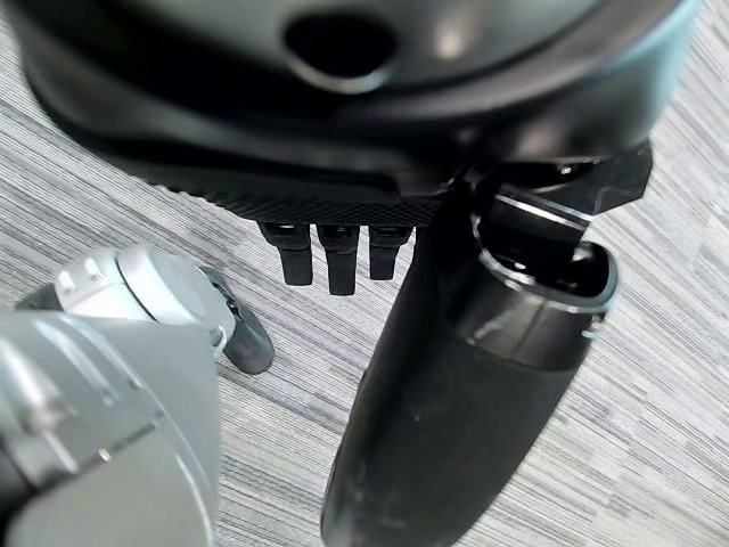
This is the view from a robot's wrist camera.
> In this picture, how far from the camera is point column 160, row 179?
0.065 metres
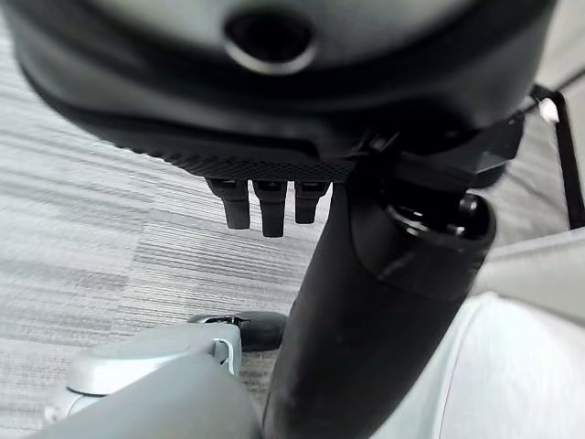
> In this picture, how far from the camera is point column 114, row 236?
0.497 metres
